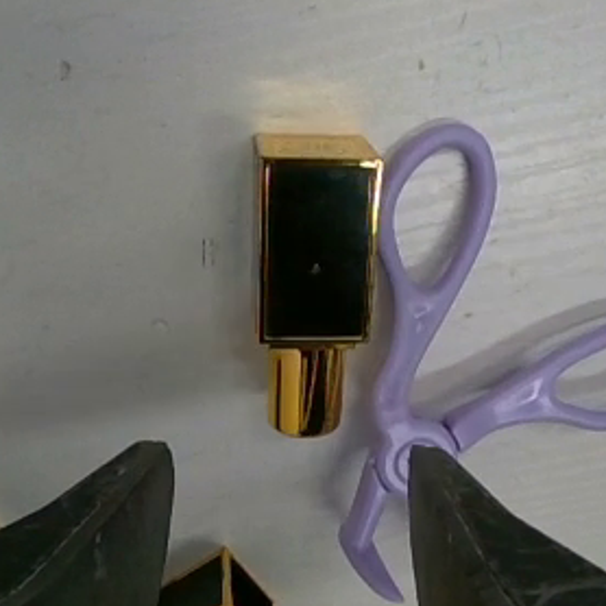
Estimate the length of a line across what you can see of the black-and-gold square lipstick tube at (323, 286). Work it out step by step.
Real size ≈ 2.2 cm
Opposite edges: (258, 286), (373, 286)
Size in pixels = 373 − 258 = 115 px
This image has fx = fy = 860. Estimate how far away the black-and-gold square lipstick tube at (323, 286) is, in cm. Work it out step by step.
Depth = focal length × real size / size in pixels = 860 × 2.2 / 115 = 16.5 cm
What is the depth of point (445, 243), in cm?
18.6
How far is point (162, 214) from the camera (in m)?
0.178
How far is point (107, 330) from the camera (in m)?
0.188
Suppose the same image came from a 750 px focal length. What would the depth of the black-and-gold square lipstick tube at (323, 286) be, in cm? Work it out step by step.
Depth = focal length × real size / size in pixels = 750 × 2.2 / 115 = 14.3 cm
